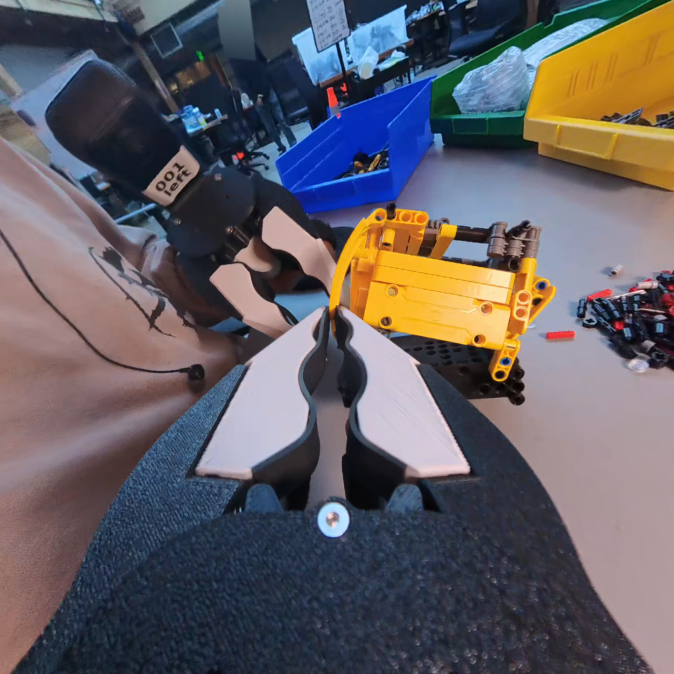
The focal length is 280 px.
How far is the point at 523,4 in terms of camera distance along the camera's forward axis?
94.76 inches

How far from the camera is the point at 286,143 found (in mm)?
4331

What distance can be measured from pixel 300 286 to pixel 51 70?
697.8 cm

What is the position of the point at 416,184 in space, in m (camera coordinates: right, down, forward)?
(0.132, -0.254, 0.472)

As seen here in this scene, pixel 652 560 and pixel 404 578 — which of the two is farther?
pixel 652 560

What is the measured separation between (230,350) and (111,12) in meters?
7.503

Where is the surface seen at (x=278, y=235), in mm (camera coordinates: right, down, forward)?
(-40, -69, 193)

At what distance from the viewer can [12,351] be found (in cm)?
14.4

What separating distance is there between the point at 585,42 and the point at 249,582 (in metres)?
0.566

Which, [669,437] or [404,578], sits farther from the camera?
[669,437]

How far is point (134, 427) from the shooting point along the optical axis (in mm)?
177

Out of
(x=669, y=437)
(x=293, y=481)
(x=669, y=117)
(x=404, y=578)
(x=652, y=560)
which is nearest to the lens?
(x=404, y=578)

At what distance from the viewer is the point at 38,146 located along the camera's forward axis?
3113mm

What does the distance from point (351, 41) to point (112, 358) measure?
10.031ft

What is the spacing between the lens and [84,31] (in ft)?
14.293

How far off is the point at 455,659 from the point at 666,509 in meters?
0.166

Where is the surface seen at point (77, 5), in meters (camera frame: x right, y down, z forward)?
(-3.850, -4.923, 4.199)

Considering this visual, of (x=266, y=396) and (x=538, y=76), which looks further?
(x=538, y=76)

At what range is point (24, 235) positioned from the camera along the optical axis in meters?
0.177

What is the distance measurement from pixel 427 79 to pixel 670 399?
24.66 inches

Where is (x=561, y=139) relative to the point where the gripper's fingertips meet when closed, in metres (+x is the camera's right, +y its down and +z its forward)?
(0.262, -0.216, 0.177)

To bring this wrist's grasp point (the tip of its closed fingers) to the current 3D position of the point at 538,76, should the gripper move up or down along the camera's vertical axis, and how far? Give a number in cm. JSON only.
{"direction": "up", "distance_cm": 30.2}

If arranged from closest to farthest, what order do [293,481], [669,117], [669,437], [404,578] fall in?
[404,578]
[293,481]
[669,437]
[669,117]

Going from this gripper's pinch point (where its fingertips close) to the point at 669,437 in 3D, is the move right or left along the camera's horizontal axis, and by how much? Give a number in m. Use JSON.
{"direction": "right", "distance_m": 0.171}

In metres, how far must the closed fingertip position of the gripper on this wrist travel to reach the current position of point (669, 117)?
0.466

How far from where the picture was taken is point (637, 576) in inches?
4.68

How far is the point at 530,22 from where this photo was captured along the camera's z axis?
2.730m
